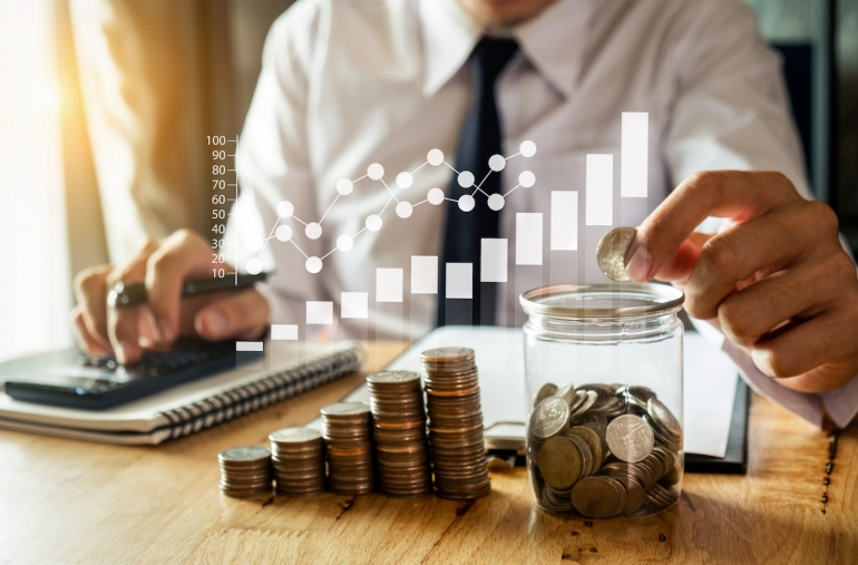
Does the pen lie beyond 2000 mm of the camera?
no

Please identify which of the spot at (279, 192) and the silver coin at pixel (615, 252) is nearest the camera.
the silver coin at pixel (615, 252)

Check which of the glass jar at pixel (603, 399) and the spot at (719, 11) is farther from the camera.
the spot at (719, 11)

